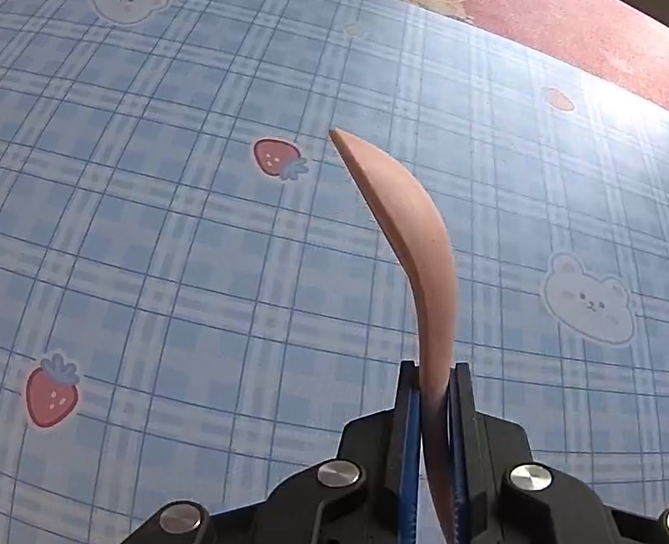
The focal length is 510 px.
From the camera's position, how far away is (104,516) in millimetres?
166

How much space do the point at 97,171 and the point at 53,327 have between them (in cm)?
8.0

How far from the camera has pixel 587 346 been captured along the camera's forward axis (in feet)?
0.804

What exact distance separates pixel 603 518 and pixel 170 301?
186mm

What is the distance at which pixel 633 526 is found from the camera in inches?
2.53

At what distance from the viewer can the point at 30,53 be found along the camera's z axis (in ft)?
0.828

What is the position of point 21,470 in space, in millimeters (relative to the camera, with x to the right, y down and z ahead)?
(-127, 78, 165)

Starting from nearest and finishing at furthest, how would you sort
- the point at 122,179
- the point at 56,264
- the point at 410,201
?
the point at 410,201 < the point at 56,264 < the point at 122,179

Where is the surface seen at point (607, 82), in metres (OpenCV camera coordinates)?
(0.232, -0.165, 0.375)

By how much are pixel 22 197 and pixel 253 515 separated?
0.208 metres

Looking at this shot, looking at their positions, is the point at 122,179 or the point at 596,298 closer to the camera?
the point at 122,179

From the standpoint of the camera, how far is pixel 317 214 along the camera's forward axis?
0.247 m

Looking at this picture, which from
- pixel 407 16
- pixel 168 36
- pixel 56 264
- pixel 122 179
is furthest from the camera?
pixel 407 16

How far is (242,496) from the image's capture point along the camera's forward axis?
18.2cm

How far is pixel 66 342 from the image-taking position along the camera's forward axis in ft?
0.631

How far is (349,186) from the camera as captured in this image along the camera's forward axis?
0.259 meters

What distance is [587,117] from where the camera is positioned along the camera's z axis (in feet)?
1.117

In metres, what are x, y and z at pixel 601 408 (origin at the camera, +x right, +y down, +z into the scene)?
(0.133, 0.072, 0.230)

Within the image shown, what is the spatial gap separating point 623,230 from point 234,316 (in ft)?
0.804

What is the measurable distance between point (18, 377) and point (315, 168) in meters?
0.175

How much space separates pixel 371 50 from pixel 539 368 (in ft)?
0.734

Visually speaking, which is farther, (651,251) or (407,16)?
(407,16)

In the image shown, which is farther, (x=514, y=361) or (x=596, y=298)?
(x=596, y=298)
